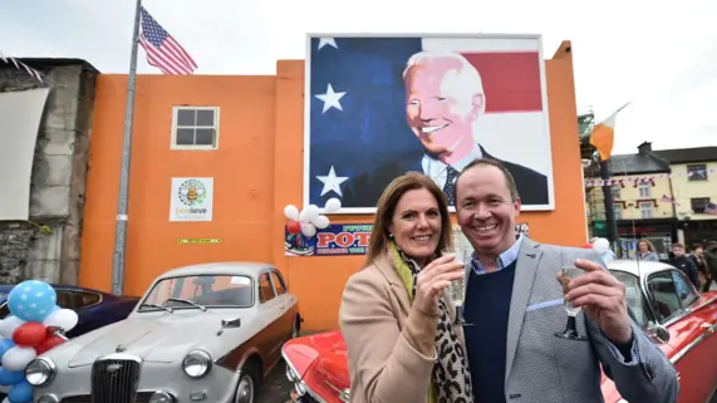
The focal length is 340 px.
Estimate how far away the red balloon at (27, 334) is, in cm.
357.0
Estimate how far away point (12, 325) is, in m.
3.65
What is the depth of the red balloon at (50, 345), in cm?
372.7
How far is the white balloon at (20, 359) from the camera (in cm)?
345.3
